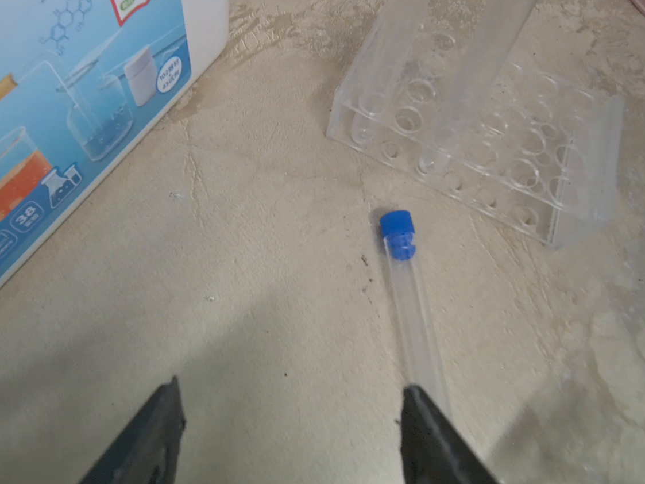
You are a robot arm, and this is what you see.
Q: Need depth of the shorter tube at (405,279) from the camera.
[A] 30.9 centimeters [B] 52.9 centimeters [C] 18.0 centimeters [D] 90.7 centimeters
A: [C]
Q: How far do the fingertips need to slide left or right to match up with the shorter tube at (405,279)?
[A] 5.6 centimeters to the left [B] 5.6 centimeters to the right
A: [B]
